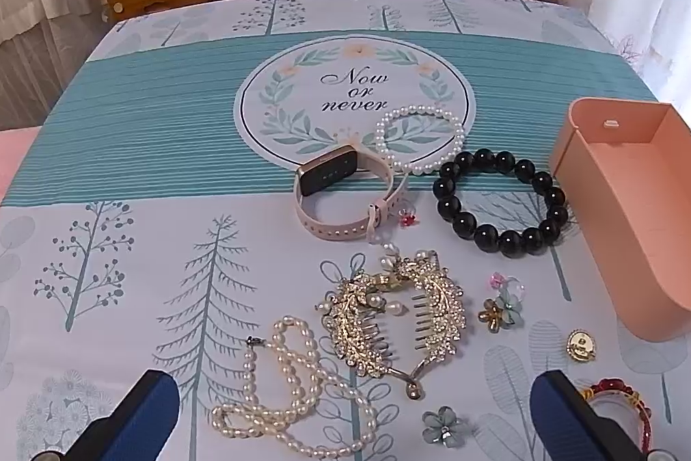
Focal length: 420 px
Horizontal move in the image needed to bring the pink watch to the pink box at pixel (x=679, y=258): right.
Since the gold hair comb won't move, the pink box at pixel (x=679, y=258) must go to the left in the image to meet it.
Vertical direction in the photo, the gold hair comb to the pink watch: up.
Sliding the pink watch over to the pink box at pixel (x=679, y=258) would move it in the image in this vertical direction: down.
